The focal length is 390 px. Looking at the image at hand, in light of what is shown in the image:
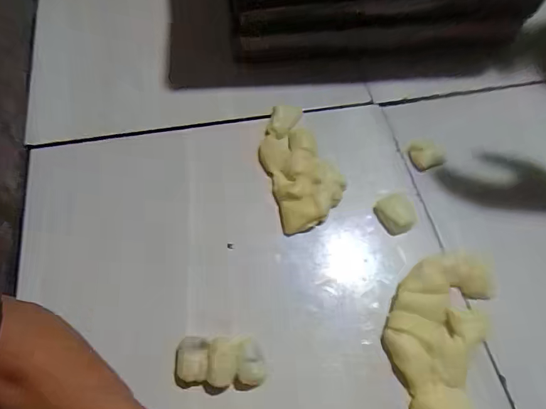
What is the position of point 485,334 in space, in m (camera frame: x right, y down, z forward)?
(0.228, 0.139, 0.437)

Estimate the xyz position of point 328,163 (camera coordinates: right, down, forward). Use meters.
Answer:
(0.071, -0.054, 0.511)

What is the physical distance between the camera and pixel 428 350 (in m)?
0.42

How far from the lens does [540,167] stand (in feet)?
1.79

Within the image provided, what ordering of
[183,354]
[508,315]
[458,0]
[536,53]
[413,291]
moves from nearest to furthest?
[183,354] < [413,291] < [508,315] < [458,0] < [536,53]

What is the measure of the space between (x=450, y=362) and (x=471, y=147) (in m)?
0.32

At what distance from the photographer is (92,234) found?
25.31 inches

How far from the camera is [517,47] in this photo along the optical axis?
2.249 feet

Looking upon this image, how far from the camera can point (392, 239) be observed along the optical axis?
1.607 ft

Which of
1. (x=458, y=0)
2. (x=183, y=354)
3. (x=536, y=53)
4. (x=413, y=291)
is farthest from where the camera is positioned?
(x=536, y=53)

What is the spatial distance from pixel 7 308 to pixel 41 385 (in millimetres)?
71

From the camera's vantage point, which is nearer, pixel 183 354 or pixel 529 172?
pixel 183 354

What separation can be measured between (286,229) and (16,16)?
36.0 centimetres

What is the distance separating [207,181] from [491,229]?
0.40 m

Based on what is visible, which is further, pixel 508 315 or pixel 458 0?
pixel 458 0

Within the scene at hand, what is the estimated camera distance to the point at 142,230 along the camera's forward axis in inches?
25.77

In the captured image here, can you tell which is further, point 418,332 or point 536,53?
point 536,53

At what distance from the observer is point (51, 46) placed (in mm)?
394

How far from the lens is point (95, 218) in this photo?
0.62 meters

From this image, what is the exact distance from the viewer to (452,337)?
1.410ft

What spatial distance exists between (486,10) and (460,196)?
295mm

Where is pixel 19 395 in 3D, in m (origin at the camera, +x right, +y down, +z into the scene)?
(-0.187, 0.140, 0.286)

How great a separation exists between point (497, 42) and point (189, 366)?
26.69 inches
